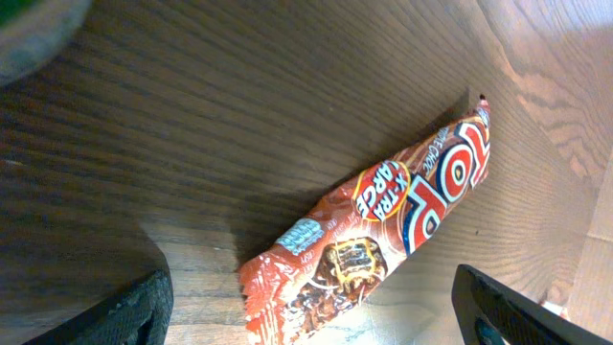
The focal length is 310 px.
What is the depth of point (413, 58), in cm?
15.4
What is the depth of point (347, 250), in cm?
12.4
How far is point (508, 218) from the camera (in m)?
0.29
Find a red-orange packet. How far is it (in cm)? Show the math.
Position in the image: (371, 221)
Endpoints: (339, 187), (402, 261)
Size in pixels = √((402 - 339)² + (261 - 187)²) = 97 px
Physical size ≈ 4.2 cm
Depth = focal length × physical size / size in pixels = 310 × 4.2 / 97 = 13.4 cm
